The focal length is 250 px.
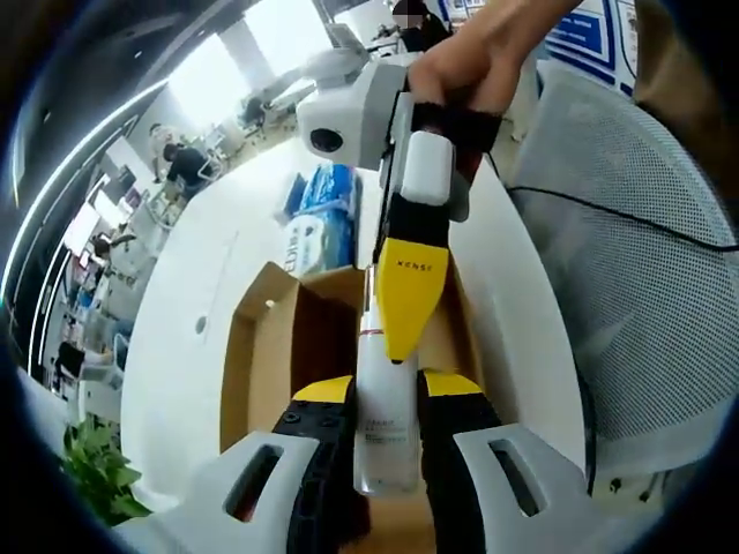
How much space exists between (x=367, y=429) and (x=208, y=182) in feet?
11.054

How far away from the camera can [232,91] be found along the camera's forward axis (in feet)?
10.170

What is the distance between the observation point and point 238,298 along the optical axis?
393 mm

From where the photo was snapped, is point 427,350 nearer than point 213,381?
Yes

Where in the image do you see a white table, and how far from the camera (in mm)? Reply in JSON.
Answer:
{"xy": [192, 312], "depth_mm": 427}

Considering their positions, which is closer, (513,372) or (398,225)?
(398,225)

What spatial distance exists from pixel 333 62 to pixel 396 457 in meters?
0.212

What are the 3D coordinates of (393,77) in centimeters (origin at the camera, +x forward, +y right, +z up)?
(11.3, 0.8, 11.4)

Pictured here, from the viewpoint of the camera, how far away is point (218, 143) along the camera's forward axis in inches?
125.76

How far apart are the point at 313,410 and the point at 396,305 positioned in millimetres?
52

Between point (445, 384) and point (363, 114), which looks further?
point (363, 114)

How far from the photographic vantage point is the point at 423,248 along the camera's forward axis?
0.097 metres

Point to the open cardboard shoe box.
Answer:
[267,352]

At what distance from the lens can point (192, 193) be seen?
7.321ft

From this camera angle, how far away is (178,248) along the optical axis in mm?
649

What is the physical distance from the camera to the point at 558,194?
0.766 ft

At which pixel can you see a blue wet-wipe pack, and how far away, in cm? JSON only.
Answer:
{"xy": [322, 219], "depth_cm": 32.2}

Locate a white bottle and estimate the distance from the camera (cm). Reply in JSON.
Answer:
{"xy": [383, 432], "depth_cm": 8.6}

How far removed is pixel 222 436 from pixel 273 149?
894 mm

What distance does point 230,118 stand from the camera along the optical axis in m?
3.415

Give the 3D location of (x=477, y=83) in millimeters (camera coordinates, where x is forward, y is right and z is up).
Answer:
(115, 63, 120)
